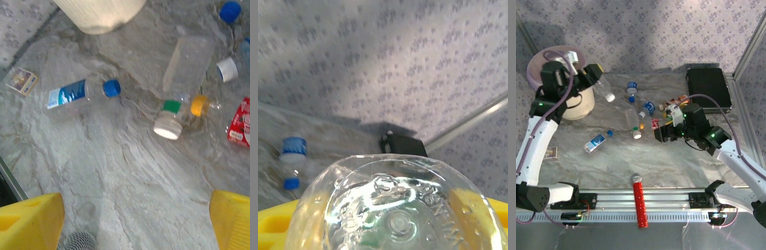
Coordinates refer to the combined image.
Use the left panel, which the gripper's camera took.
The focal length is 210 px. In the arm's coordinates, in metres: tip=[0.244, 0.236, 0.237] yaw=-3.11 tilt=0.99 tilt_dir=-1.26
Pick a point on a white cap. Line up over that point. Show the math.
White cap: pixel (167, 127)
Where the gripper would land: (200, 220)
Error right in the picture ~ -0.020 m
Error up in the picture ~ 0.119 m
Picture right, in the arm's axes = (cos(yaw), sin(yaw)) = (cos(-3.11), sin(-3.11)) = (-1.000, -0.032)
Picture up, in the arm's axes = (-sin(yaw), cos(yaw)) = (0.032, -1.000)
Move = error right * picture right + error up * picture up = -0.020 * (-1.000, -0.032) + 0.119 * (0.032, -1.000) = (0.024, -0.118) m
Goal = tip + move = (0.244, 0.236) + (0.024, -0.118) = (0.268, 0.118) m
Distance to move = sqrt(0.024**2 + (-0.118)**2) = 0.120 m
Already lined up (within 0.02 m)? 0.120 >= 0.02, so no
